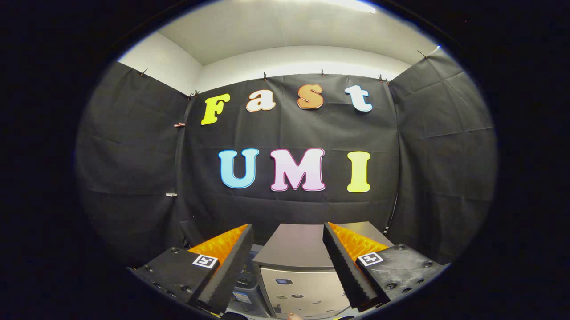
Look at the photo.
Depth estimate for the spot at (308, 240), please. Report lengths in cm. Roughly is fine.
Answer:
44 cm
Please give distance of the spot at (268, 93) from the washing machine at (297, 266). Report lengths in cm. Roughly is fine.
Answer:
126 cm
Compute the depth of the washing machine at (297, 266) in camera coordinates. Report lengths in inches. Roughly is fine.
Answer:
12 in
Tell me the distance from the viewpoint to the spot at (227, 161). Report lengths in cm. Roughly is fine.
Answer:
102 cm
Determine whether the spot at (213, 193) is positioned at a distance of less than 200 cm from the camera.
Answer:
yep
